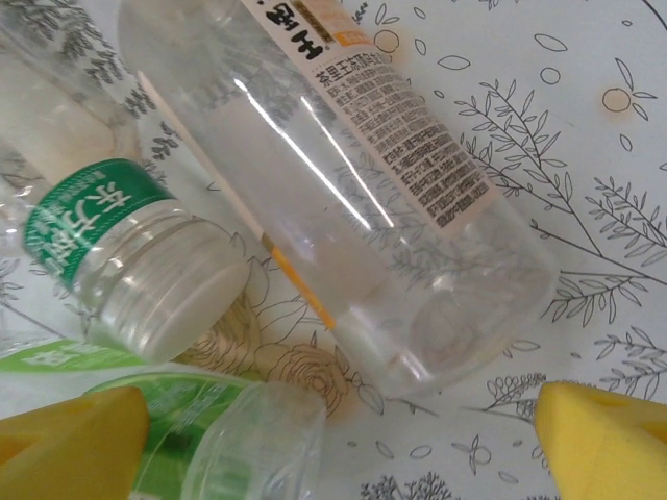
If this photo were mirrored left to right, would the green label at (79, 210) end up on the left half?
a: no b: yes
a
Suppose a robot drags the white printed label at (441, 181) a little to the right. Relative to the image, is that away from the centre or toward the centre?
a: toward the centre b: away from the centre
b
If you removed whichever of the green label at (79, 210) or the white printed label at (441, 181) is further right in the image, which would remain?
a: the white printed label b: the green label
b
